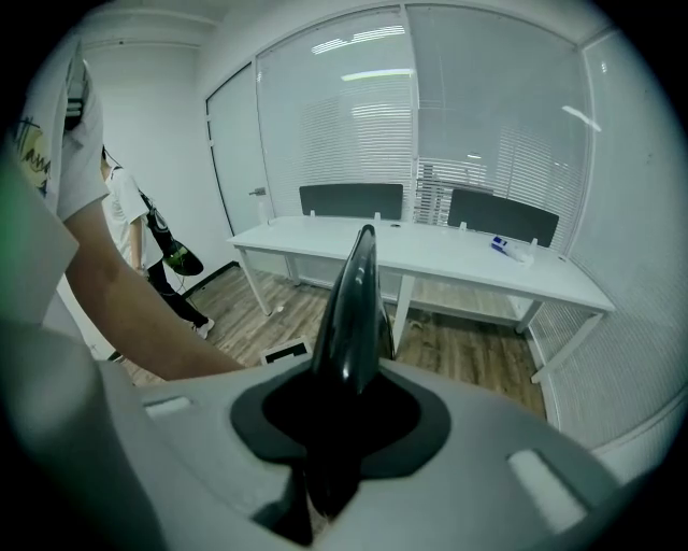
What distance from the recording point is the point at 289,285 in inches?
69.22

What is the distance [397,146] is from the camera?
2.649 ft

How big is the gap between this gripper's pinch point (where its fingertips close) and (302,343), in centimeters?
11.0

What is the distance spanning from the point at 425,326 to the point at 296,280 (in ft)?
4.456

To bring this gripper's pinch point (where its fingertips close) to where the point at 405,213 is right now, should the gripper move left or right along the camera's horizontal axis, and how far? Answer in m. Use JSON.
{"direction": "right", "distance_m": 0.397}

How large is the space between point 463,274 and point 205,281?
8.963 ft

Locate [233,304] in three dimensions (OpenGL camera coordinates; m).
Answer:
(-1.222, -0.301, -1.528)

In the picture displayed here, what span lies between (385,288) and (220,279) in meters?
2.195

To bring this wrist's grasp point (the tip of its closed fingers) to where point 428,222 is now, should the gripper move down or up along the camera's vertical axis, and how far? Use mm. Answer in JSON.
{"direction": "up", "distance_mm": 408}

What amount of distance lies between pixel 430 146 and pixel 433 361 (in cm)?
135.2

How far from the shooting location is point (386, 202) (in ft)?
3.243

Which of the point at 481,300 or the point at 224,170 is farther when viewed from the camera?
the point at 224,170

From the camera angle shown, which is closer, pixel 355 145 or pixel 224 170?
pixel 355 145

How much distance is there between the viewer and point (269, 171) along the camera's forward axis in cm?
121.4

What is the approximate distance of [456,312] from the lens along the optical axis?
124.0cm

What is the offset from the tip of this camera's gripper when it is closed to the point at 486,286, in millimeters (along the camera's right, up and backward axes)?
(514, 14, -375)

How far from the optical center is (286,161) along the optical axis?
1113 mm

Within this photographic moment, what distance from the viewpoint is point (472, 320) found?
117.7 centimetres

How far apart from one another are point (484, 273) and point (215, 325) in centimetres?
200.7

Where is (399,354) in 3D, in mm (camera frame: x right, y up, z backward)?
(359, -538, -1020)

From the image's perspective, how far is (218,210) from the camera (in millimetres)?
1712

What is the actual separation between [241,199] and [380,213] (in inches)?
61.13

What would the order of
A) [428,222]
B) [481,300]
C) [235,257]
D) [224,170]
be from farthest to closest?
[235,257] → [224,170] → [481,300] → [428,222]

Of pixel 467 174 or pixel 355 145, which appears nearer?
pixel 467 174

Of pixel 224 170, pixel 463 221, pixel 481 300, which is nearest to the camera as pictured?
pixel 463 221

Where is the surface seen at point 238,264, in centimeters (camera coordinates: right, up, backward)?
(-168.5, 18.5, -222.6)

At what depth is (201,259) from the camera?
5.591 feet
